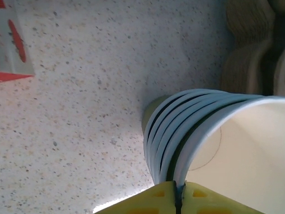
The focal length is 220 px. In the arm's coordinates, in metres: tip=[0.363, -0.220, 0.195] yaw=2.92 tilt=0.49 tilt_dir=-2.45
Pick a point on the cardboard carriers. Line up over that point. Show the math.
Cardboard carriers: pixel (276, 36)
Going straight down, the gripper lands at: (163, 172)
Offset right in the image ~ 0.114 m
Offset up in the image ~ 0.092 m
Image right, in the arm's axes = (cos(yaw), sin(yaw)) = (cos(2.92), sin(2.92)) = (-0.976, 0.220)
Image up, in the arm's axes = (-sin(yaw), cos(yaw)) = (-0.220, -0.976)
Move = offset right * image right + offset up * image up = 0.114 * (-0.976, 0.220) + 0.092 * (-0.220, -0.976) = (-0.132, -0.065) m
New position = tip + move = (0.363, -0.220) + (-0.132, -0.065) = (0.231, -0.285) m
Distance to move = sqrt((-0.132)**2 + (-0.065)**2) = 0.147 m
Lined up to begin with (within 0.02 m)? 0.147 >= 0.02, so no
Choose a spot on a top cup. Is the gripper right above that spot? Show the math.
Top cup: pixel (265, 153)
Going straight down, the gripper lands at: (163, 172)
Offset right in the image ~ 0.073 m
Offset up in the image ~ 0.002 m
Image right, in the arm's axes = (cos(yaw), sin(yaw)) = (cos(2.92), sin(2.92)) = (-0.976, 0.220)
Image up, in the arm's axes = (-sin(yaw), cos(yaw)) = (-0.220, -0.976)
Move = offset right * image right + offset up * image up = 0.073 * (-0.976, 0.220) + 0.002 * (-0.220, -0.976) = (-0.072, 0.014) m
New position = tip + move = (0.363, -0.220) + (-0.072, 0.014) = (0.291, -0.206) m
Distance to move = sqrt((-0.072)**2 + 0.014**2) = 0.073 m
Lined up (within 0.02 m)? 0.073 >= 0.02, so no
